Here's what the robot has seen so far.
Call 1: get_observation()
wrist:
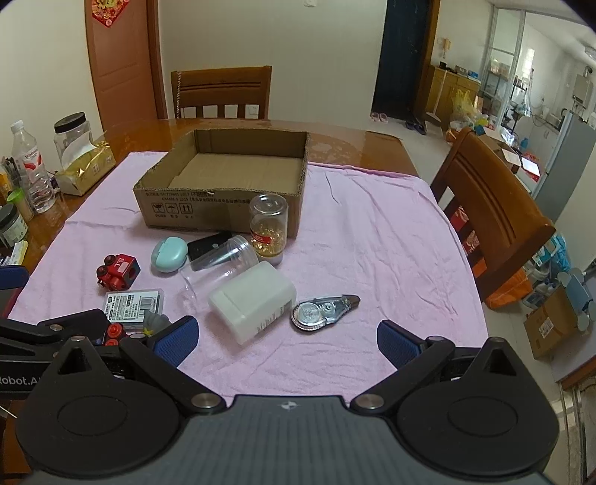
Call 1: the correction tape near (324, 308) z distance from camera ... 319 millimetres
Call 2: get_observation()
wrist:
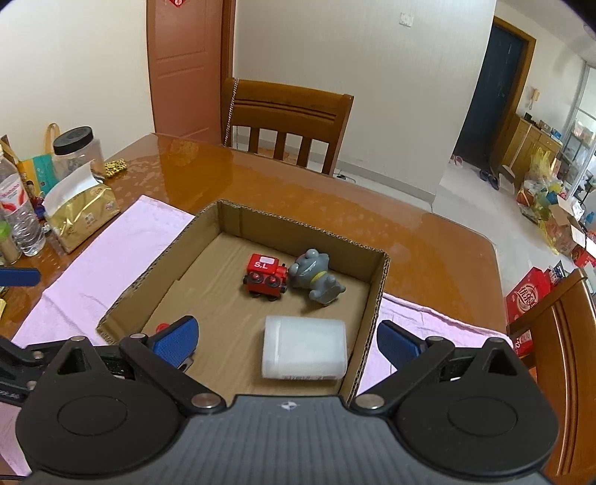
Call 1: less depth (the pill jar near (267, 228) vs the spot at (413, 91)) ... The pill jar near (267, 228)
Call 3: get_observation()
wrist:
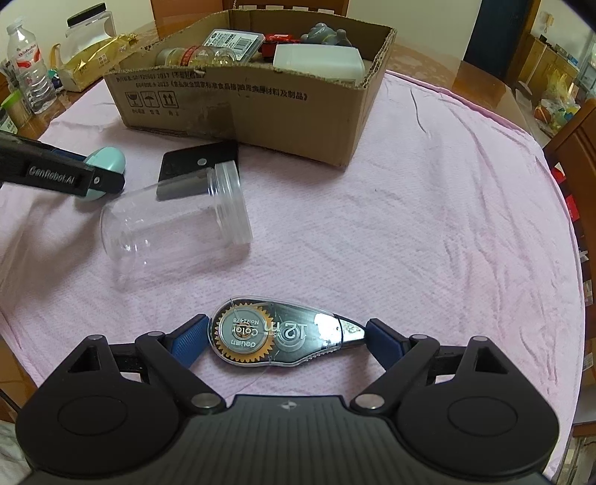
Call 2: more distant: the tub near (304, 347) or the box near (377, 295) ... The box
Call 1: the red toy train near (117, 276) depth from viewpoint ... 315 millimetres
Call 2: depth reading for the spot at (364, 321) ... 323 millimetres
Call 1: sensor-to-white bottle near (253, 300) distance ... 286 millimetres
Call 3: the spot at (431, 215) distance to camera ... 196 millimetres
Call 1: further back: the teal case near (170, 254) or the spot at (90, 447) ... The teal case near (170, 254)
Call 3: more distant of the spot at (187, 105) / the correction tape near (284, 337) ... The spot at (187, 105)
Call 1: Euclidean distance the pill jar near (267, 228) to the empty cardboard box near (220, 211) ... 96 millimetres
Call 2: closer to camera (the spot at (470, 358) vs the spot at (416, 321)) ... The spot at (470, 358)
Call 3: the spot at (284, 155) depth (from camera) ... 221 millimetres
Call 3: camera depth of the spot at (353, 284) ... 172 millimetres
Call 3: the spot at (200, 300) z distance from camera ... 166 millimetres
